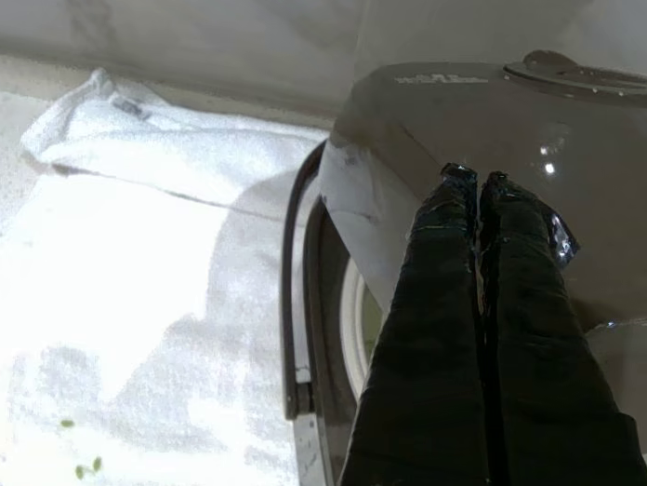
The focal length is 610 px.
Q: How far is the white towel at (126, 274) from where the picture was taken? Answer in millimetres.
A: Around 481 millimetres
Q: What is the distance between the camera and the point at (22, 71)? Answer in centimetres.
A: Around 55.9 centimetres
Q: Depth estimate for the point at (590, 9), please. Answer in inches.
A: Around 17.6 inches
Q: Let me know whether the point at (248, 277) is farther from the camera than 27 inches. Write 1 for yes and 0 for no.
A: 0
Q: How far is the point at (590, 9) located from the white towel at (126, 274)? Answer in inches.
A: Around 16.2 inches
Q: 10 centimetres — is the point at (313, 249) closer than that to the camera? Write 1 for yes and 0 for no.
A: 0
